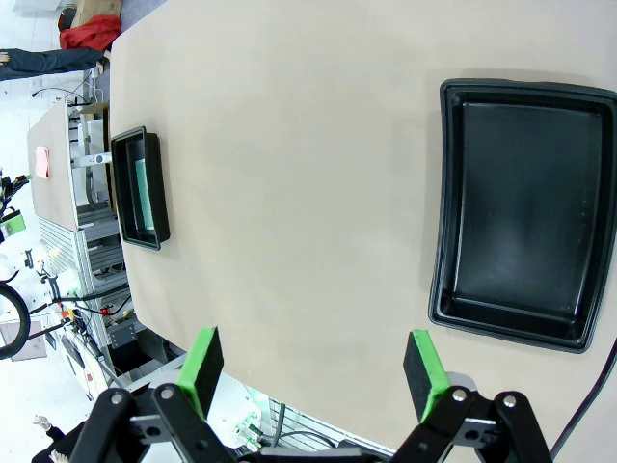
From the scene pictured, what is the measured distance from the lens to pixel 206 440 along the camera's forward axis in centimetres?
7.3

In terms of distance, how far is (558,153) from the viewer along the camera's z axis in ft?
0.67

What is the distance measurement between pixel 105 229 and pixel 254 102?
4.772 feet

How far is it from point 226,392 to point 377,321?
21.29 inches

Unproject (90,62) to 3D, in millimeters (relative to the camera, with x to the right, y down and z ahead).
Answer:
(-1718, -1412, 2070)

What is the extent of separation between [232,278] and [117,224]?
1390mm

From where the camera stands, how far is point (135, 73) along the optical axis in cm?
49.0

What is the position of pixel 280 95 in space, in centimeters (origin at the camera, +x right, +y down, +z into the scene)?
(-2.9, -15.1, 33.7)

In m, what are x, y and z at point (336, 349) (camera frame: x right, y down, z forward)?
(0.032, 0.121, 0.373)

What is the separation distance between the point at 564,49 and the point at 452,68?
0.10 m

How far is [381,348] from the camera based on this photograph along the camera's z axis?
1.108 feet

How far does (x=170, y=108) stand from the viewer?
0.45 metres

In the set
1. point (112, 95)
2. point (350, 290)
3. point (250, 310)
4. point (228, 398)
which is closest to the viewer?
point (350, 290)

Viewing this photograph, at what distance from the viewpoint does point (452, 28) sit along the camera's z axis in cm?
22.4

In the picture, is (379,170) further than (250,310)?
No

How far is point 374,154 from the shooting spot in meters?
0.29

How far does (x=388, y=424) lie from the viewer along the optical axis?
1.162 ft

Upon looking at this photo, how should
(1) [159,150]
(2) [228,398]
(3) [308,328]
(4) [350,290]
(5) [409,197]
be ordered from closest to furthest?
(5) [409,197] → (4) [350,290] → (3) [308,328] → (1) [159,150] → (2) [228,398]

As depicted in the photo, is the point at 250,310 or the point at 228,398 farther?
the point at 228,398

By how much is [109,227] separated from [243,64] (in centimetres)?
146.0

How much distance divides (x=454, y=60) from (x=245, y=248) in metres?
0.31

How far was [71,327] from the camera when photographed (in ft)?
5.21

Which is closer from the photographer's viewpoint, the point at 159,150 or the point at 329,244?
the point at 329,244
